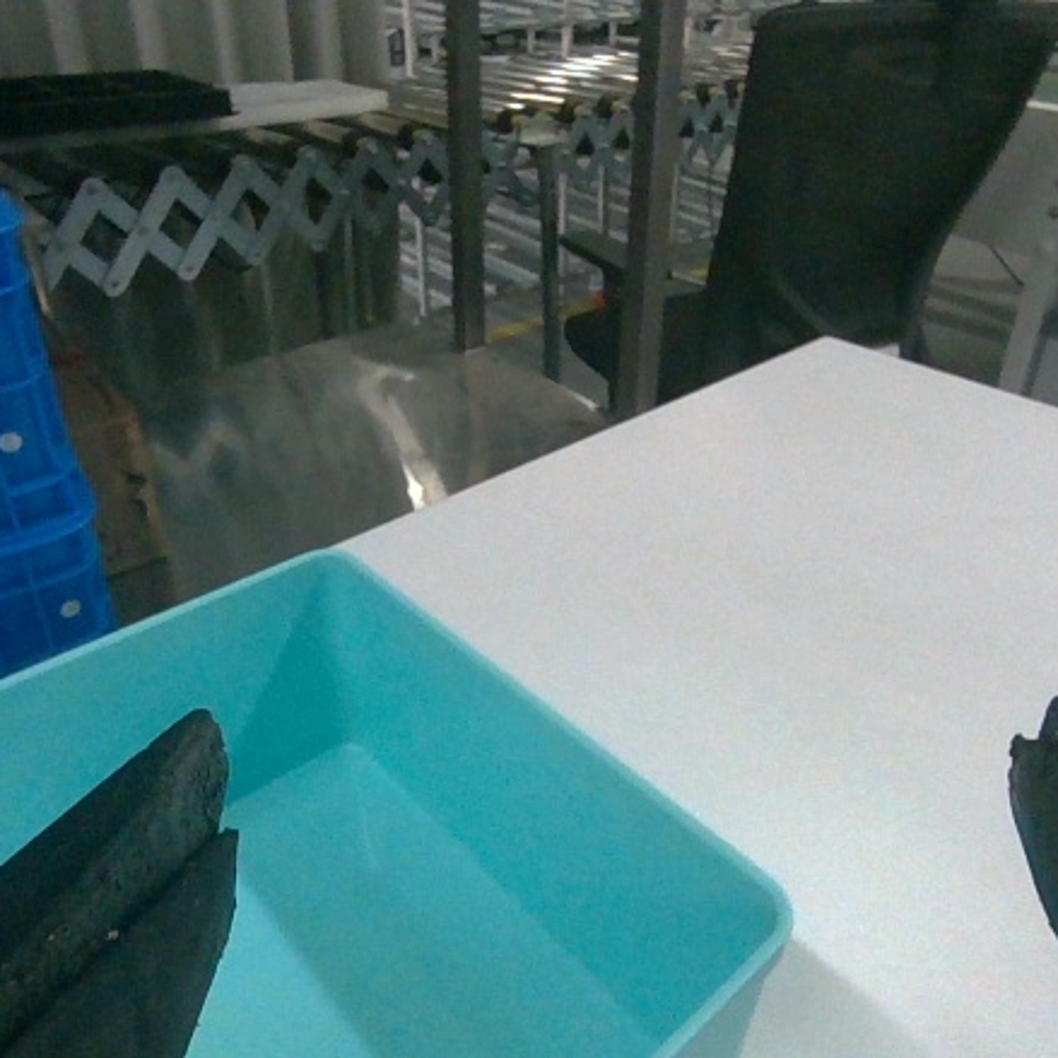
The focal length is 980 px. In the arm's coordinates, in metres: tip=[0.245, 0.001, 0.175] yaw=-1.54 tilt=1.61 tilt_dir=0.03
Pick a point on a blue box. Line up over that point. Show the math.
Blue box: at (550, 796)
Going straight down, the gripper lands: below the image
Offset right in the image ≈ -0.009 m
Offset up in the image ≈ 0.164 m
Image right, in the arm's axes = (cos(yaw), sin(yaw)) = (cos(-1.54), sin(-1.54)) = (0.031, -1.000)
Image up, in the arm's axes = (-sin(yaw), cos(yaw)) = (1.000, 0.031)
Move = offset right · image right + offset up · image up = -0.009 · (0.031, -1.000) + 0.164 · (1.000, 0.031) = (0.164, 0.014) m
Goal = tip + move = (0.245, 0.001) + (0.164, 0.014) = (0.409, 0.015) m
Length of the move = √(0.164² + 0.014²) = 0.165 m
Lined up already (within 0.02 m)? 0.165 ≥ 0.02, so no
